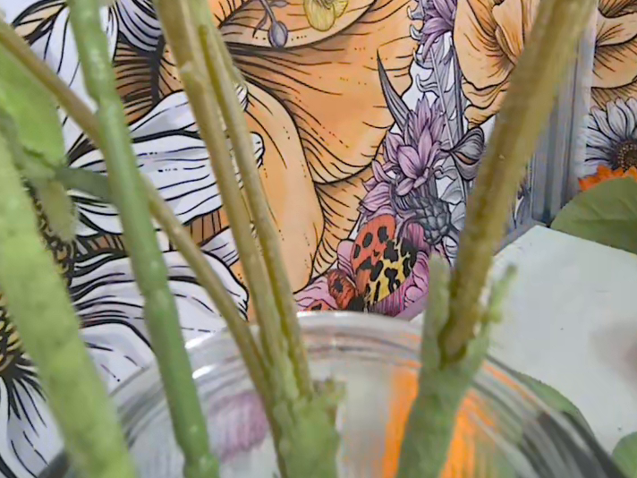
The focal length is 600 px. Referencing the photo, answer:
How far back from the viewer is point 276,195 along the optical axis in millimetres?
381

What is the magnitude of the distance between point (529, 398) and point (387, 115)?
1.192 ft

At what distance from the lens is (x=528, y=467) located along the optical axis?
0.101 meters

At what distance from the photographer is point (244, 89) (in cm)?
34.0

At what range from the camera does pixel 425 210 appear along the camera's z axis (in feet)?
1.690

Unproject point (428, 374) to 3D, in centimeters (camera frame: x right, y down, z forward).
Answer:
(1.5, 1.7, 8.9)

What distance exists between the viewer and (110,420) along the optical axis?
0.075 metres

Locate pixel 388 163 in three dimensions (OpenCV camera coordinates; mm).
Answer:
(54, -58, 460)

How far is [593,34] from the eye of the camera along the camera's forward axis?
0.592 meters

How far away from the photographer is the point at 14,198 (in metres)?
0.068

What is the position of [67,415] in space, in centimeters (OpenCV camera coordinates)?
(-2.8, 1.7, 7.3)

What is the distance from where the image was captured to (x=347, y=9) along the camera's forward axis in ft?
1.256

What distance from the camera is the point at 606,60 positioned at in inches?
23.36
